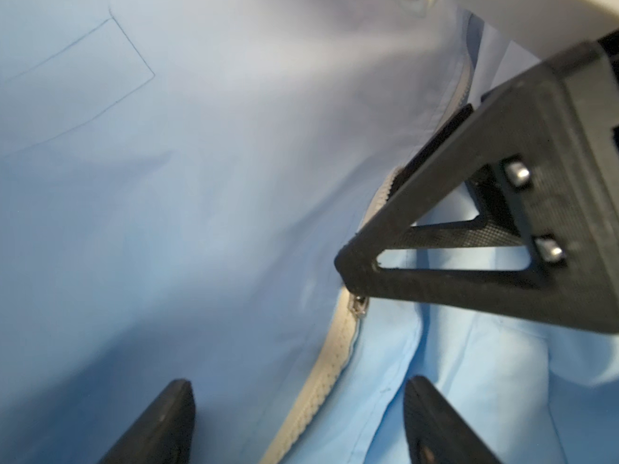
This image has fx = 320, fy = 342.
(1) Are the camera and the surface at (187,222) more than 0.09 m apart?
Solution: yes
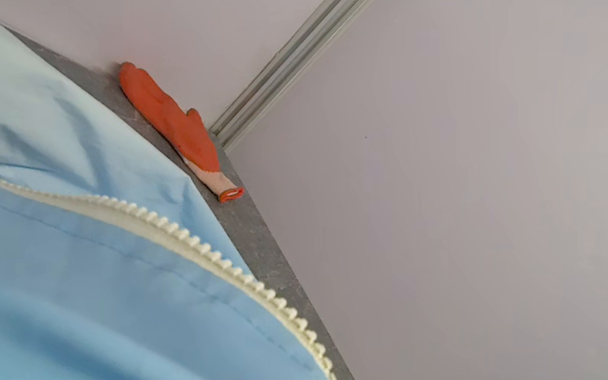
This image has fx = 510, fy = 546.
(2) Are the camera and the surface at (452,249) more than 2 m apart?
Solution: no
